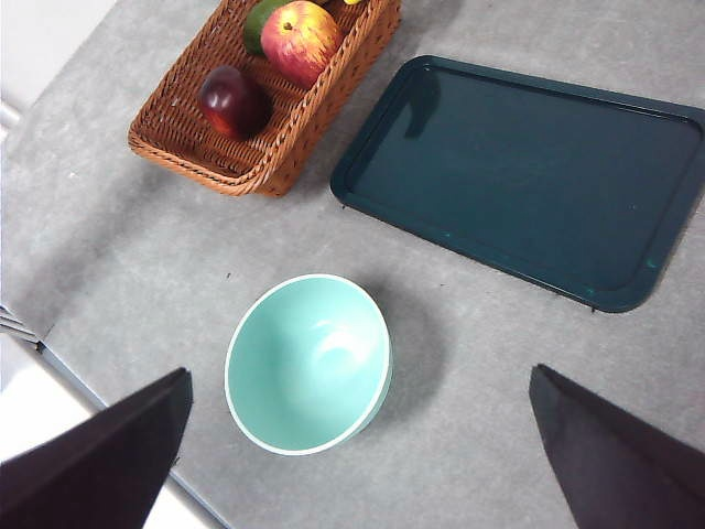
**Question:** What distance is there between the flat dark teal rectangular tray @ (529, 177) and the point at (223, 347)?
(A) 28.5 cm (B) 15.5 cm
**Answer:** (A) 28.5 cm

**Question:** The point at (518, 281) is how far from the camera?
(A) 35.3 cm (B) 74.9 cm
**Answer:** (A) 35.3 cm

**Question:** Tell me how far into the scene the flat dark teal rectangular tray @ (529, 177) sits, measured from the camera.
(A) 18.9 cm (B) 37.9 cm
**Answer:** (B) 37.9 cm

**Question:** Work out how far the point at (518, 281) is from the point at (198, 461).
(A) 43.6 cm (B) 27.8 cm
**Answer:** (B) 27.8 cm

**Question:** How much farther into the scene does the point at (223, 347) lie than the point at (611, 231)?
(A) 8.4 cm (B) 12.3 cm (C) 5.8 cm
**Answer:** (A) 8.4 cm

